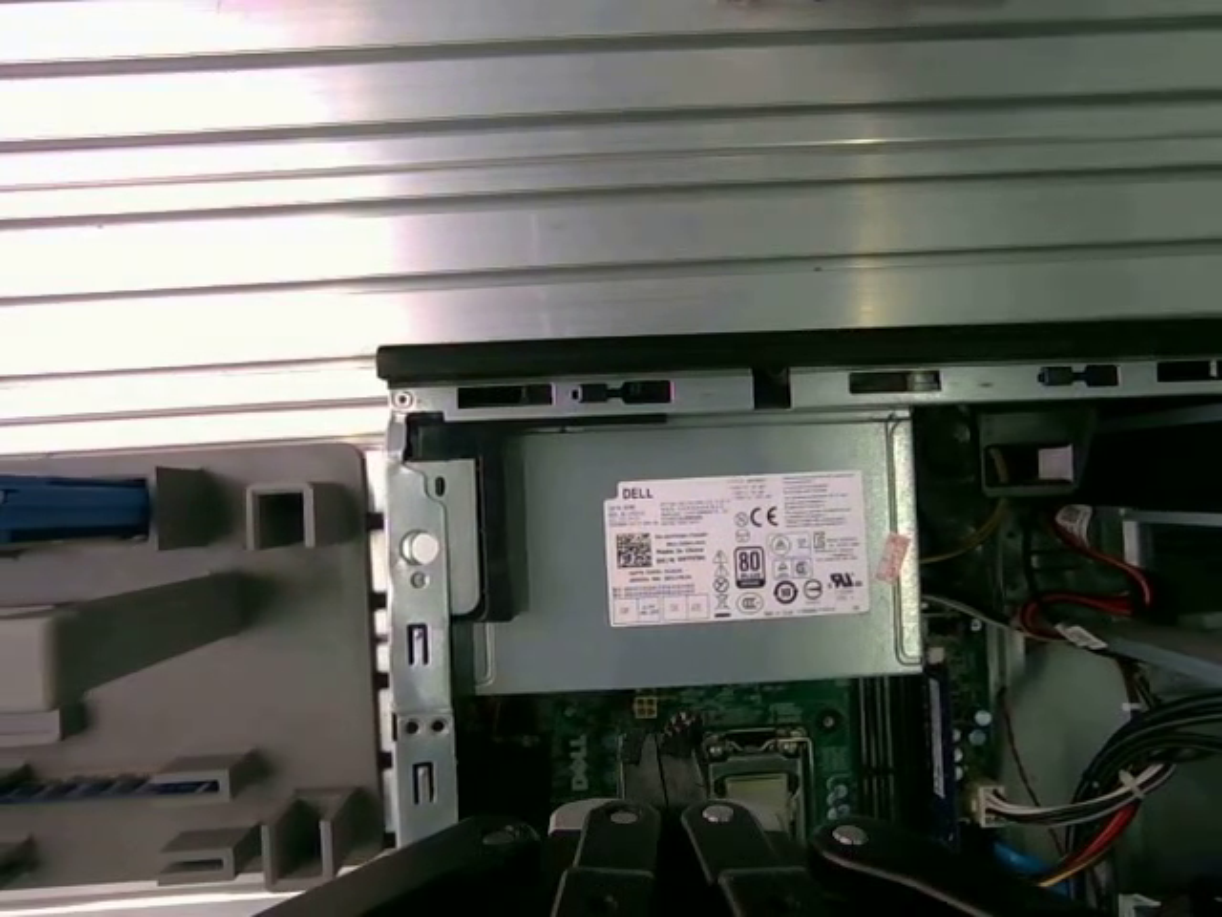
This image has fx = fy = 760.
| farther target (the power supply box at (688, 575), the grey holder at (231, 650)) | The grey holder. |
